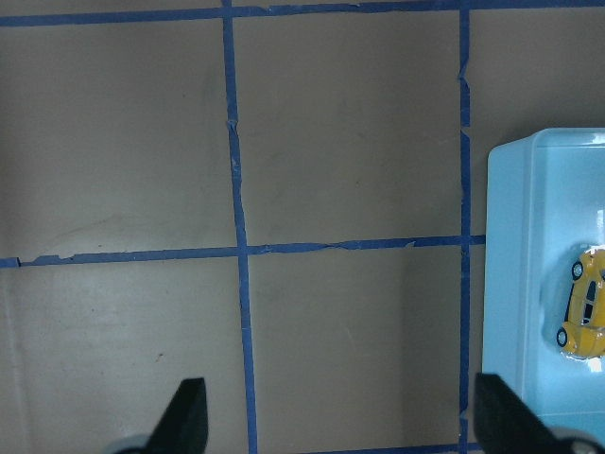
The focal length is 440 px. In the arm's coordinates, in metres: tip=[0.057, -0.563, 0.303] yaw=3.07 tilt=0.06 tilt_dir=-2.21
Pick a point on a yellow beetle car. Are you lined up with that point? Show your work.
Yellow beetle car: pixel (580, 336)
Spot straight below the gripper: (307, 264)
Error right in the image ≈ 0.280 m
Error up in the image ≈ -0.078 m
Image right, in the arm's axes = (cos(yaw), sin(yaw)) = (cos(3.07), sin(3.07)) = (-0.997, 0.072)
Image up, in the arm's axes = (-sin(yaw), cos(yaw)) = (-0.072, -0.997)
Move = error right × image right + error up × image up = 0.280 × (-0.997, 0.072) + (-0.078) × (-0.072, -0.997) = (-0.274, 0.098) m
New position = tip + move = (0.057, -0.563) + (-0.274, 0.098) = (-0.217, -0.465) m
Distance to move = √((-0.274)² + 0.098²) = 0.291 m
Lined up (within 0.02 m)? 0.291 ≥ 0.02, so no
